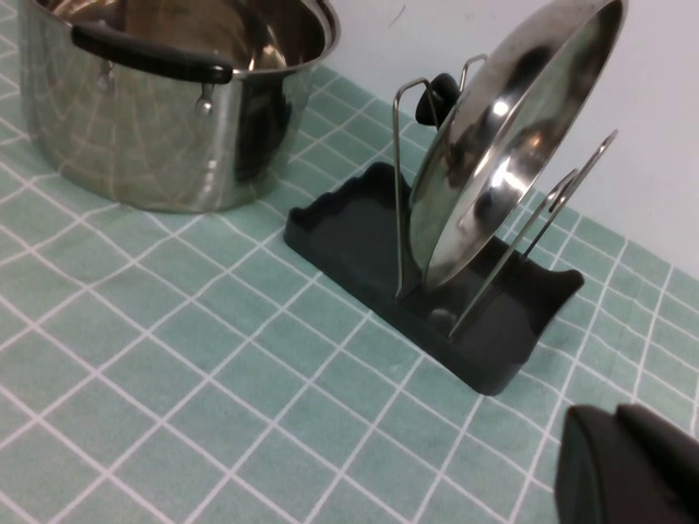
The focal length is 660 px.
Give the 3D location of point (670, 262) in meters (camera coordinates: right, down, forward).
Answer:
(0.314, -0.013, 0.651)

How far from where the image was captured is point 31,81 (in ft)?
1.45

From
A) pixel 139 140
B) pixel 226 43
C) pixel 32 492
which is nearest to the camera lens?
pixel 32 492

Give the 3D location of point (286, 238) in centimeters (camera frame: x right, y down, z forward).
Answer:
(-4.6, -2.9, 50.0)

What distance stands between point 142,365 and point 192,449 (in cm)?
6.2

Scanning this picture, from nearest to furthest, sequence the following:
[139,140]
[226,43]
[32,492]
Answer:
[32,492] < [139,140] < [226,43]

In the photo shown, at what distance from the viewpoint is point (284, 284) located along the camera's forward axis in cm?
47.2

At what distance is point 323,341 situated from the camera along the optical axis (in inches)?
17.55

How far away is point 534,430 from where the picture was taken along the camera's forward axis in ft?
1.47

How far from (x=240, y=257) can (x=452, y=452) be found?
0.654 feet

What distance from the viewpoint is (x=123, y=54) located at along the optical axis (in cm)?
35.6

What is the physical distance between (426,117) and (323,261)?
126mm

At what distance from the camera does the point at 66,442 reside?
13.62 inches

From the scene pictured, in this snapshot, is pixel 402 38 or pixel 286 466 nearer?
pixel 286 466

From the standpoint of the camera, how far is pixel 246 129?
0.45 m

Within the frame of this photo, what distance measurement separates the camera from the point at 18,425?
0.34 m

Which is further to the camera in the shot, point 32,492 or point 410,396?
point 410,396

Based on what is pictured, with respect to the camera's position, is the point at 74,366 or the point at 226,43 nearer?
the point at 74,366

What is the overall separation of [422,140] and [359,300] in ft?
0.85

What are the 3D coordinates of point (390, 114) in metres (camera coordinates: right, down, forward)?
(0.045, -0.170, 0.696)

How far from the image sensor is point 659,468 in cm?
9.3

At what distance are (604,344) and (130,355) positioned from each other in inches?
14.26

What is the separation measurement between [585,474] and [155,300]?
0.36 m
